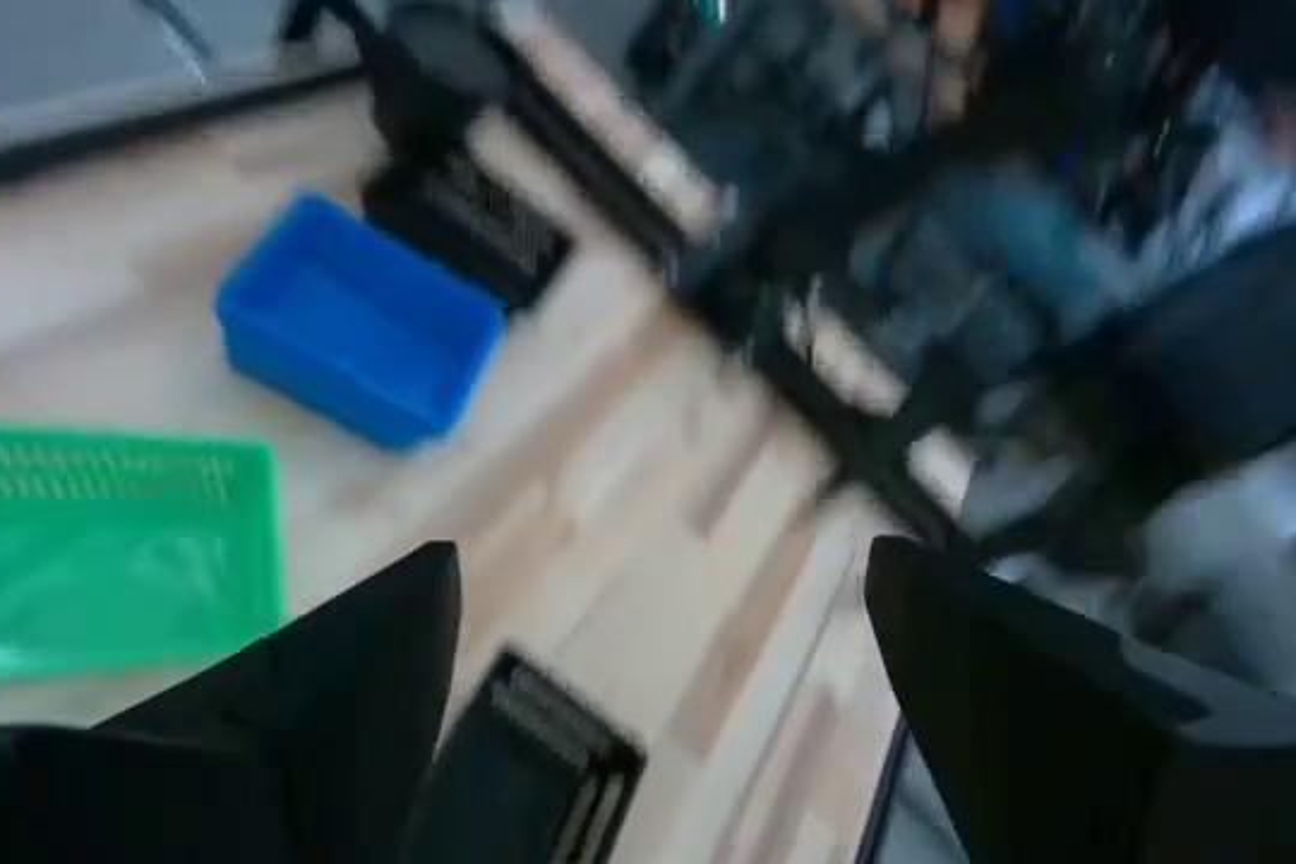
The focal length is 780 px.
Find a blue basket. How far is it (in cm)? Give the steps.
Position in the image: (358, 327)
Edges: (308, 406), (402, 247)
Size in pixels = √((402 − 308)² + (406 − 247)²) = 185 px
True size ≈ 12.5 cm
Distance = focal length × true size ÷ size in pixels = 780 × 12.5 ÷ 185 = 52.7 cm
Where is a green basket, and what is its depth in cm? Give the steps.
Position in the image: (87, 553)
Edges: (75, 433), (75, 670)
Size in pixels = 670 − 433 = 237 px
True size ≈ 11.2 cm
Distance = focal length × true size ÷ size in pixels = 780 × 11.2 ÷ 237 = 36.9 cm
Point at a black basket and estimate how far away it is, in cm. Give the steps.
Position in the image: (433, 200)
Edges: (384, 166), (552, 273)
Size in pixels = √((552 − 384)² + (273 − 166)²) = 199 px
True size ≈ 15.8 cm
Distance = focal length × true size ÷ size in pixels = 780 × 15.8 ÷ 199 = 61.9 cm
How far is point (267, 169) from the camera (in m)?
0.58
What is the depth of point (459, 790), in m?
0.44
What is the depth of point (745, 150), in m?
2.70
